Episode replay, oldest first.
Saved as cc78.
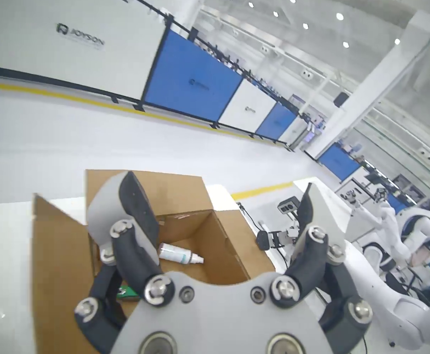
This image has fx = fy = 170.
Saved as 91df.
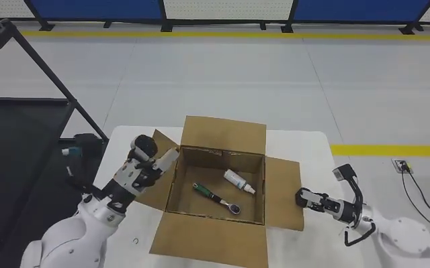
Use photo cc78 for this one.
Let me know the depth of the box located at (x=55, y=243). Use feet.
0.7 ft.
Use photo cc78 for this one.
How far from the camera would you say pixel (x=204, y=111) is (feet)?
9.8 ft.
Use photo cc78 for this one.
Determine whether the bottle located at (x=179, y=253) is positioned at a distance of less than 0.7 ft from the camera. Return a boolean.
False
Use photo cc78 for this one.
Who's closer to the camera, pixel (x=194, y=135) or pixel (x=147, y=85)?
Pixel (x=147, y=85).
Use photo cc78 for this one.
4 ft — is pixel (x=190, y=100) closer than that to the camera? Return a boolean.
False
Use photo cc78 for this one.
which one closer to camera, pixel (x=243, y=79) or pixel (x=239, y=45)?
Pixel (x=243, y=79).
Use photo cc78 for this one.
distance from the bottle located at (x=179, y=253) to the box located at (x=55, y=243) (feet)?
1.0 ft.
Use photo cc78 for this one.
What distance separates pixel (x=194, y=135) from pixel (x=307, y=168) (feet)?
12.8 ft.
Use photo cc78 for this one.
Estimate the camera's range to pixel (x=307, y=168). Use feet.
16.3 ft.
